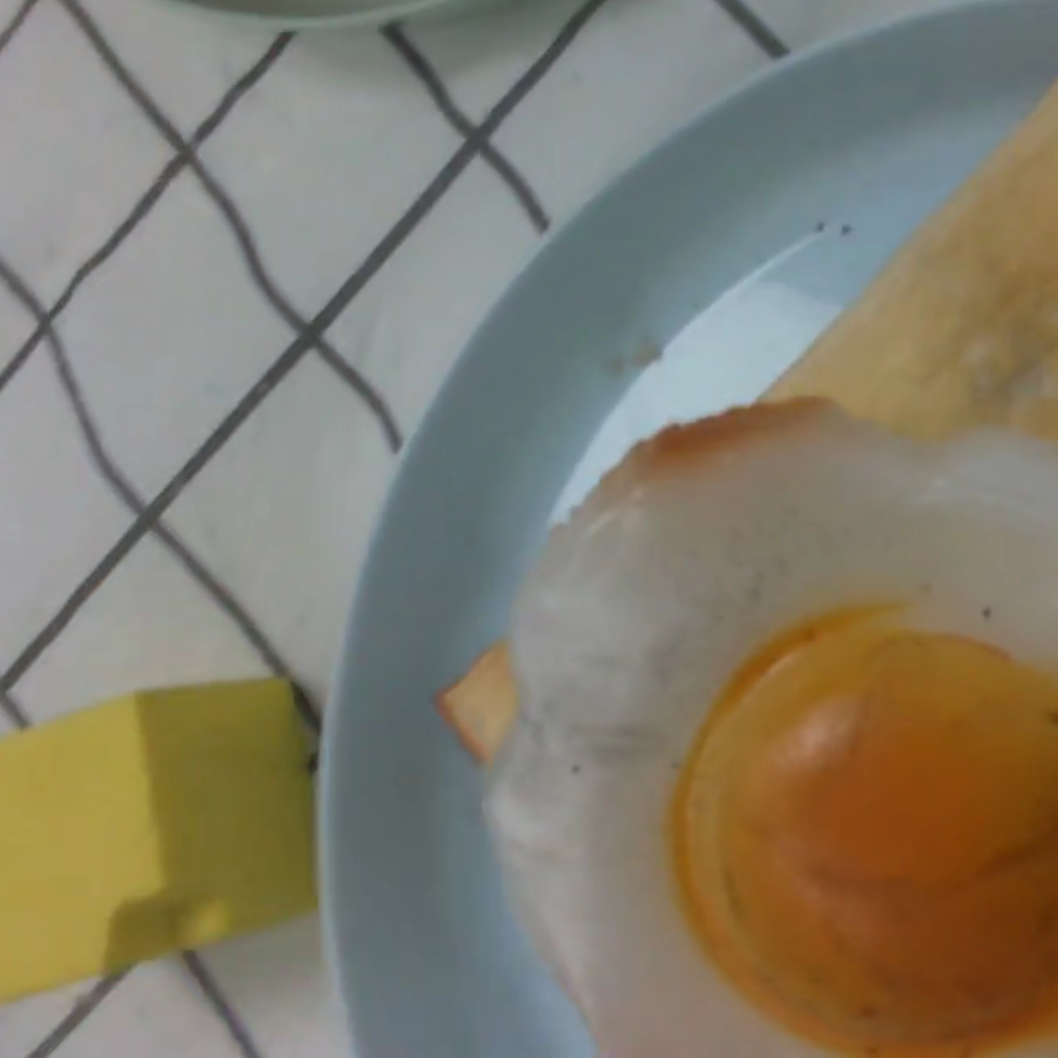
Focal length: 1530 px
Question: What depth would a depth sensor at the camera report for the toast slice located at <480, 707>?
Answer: 8.1 in

